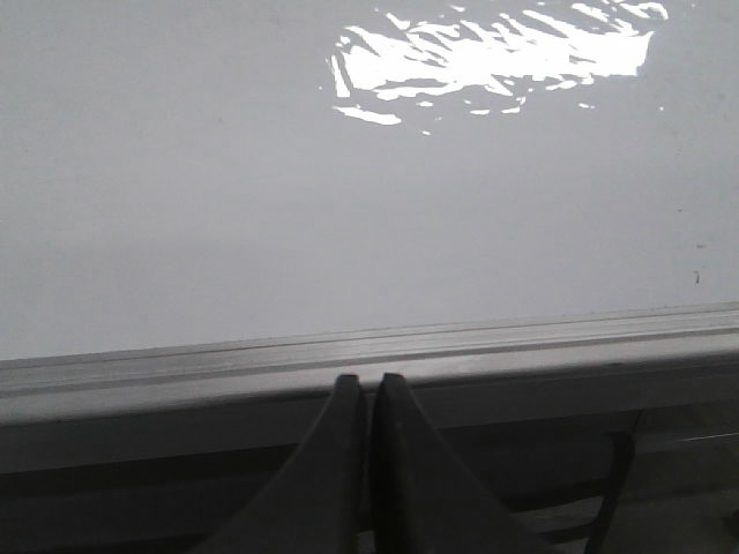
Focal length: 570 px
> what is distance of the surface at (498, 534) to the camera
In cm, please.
Maybe 6 centimetres.
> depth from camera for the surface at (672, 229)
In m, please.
0.24 metres from the camera.
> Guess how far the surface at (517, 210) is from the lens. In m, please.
0.24 metres, roughly.
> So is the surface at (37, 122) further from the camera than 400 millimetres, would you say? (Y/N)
N
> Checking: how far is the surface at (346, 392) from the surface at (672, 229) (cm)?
Estimated: 20 centimetres.
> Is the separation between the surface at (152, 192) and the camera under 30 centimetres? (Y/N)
Y
